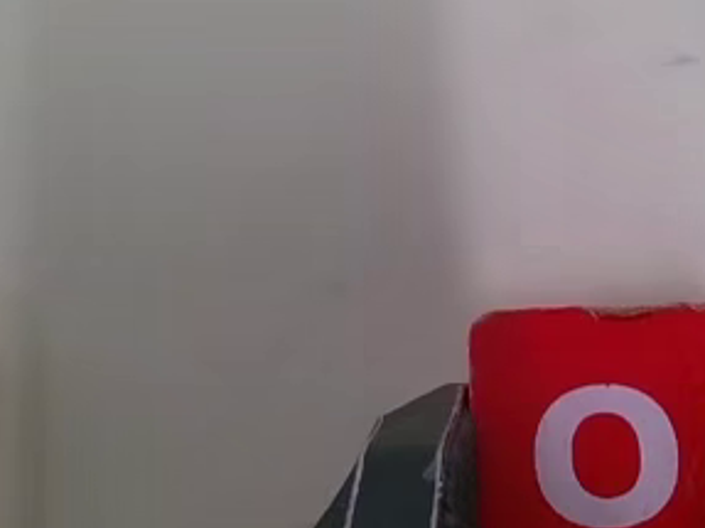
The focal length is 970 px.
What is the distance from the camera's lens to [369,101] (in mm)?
117

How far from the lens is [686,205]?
0.108 m

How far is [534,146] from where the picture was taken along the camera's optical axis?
0.112 meters

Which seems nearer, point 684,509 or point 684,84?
point 684,509

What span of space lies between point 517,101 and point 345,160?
0.021 meters

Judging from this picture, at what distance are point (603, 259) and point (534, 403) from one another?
0.025 m

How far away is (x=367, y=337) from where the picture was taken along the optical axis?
0.108 meters

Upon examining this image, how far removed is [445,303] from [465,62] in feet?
0.096

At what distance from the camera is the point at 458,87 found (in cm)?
11.6

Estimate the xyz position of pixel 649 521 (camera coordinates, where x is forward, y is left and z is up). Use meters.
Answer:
(0.084, -0.027, -0.023)

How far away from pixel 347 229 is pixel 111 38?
0.124ft

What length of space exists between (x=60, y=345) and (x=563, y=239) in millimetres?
57

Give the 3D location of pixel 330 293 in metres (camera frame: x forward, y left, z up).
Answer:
(0.110, 0.002, -0.003)

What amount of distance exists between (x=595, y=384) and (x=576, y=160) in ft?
0.104

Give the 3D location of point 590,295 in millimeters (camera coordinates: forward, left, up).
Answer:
(107, -27, -3)

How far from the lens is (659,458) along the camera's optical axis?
0.086 meters

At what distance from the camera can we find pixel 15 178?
0.120 m

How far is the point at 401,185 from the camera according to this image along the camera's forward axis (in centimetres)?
11.3

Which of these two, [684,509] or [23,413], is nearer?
[684,509]

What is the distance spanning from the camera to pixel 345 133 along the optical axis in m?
0.116
